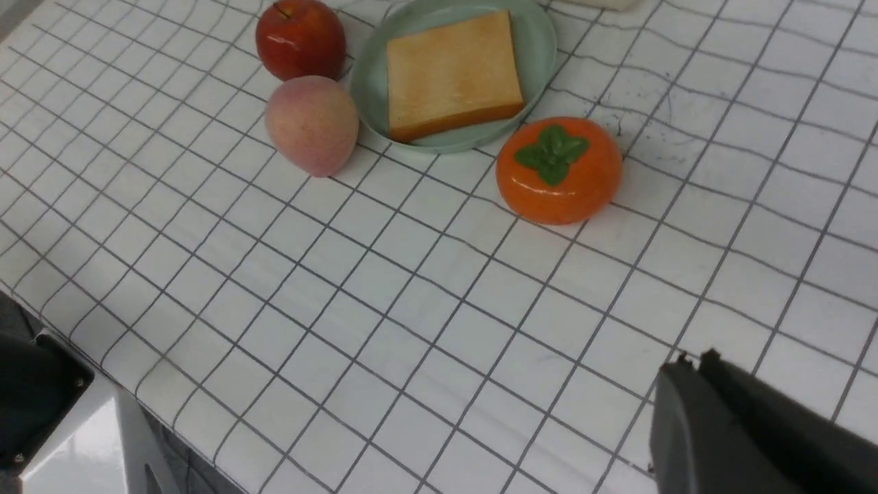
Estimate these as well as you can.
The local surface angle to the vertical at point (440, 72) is 86°.
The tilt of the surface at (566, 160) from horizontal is 6°.
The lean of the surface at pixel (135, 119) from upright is 90°.
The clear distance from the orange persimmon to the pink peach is 13.3 centimeters.
